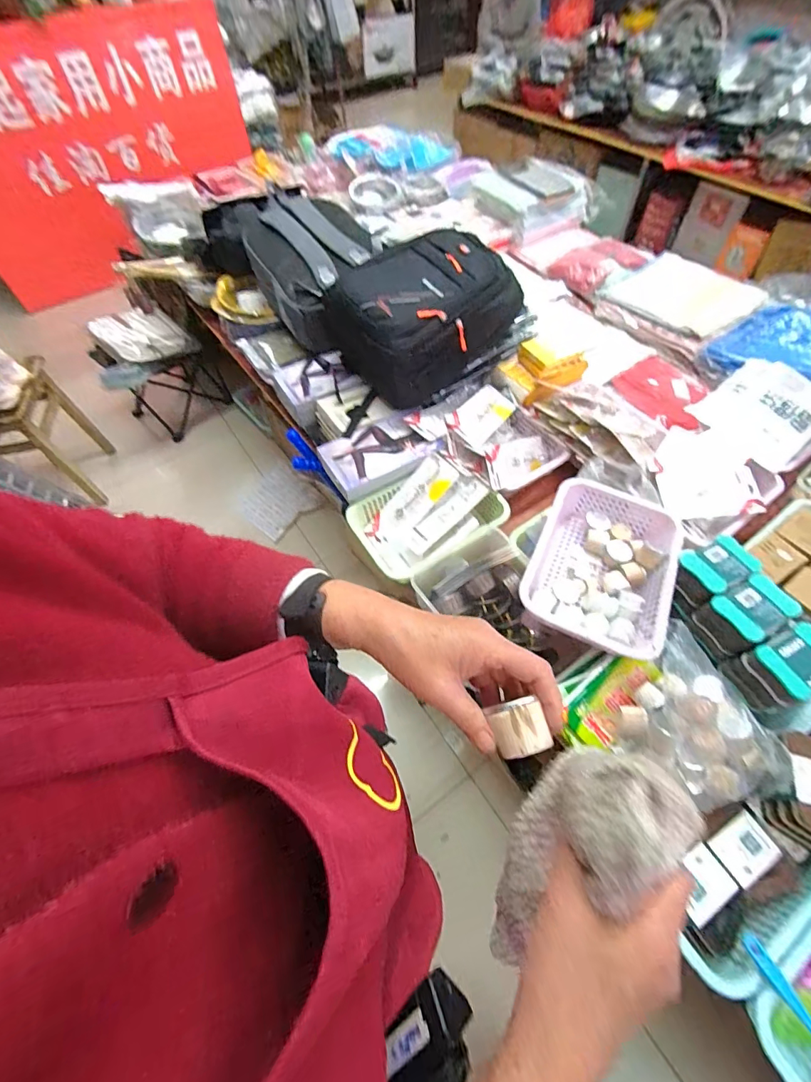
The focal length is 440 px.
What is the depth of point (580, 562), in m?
0.731
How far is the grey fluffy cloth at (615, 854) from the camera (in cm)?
28.1
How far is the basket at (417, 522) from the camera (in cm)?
94.4
